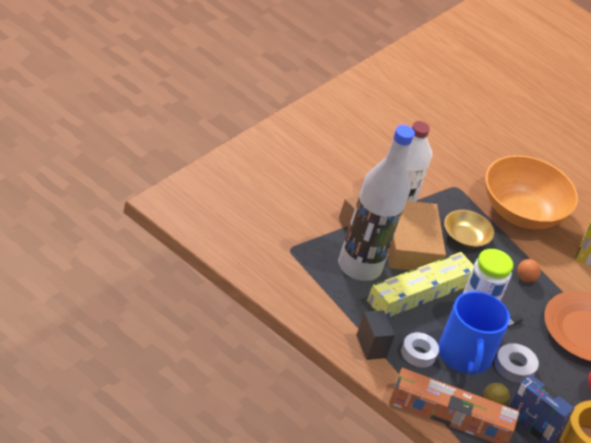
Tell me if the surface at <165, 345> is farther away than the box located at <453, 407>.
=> Yes.
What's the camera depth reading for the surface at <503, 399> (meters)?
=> 2.95 meters.
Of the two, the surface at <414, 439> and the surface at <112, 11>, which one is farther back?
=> The surface at <112, 11>.
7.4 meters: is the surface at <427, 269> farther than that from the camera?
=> No.
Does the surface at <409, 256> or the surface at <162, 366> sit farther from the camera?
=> The surface at <162, 366>.
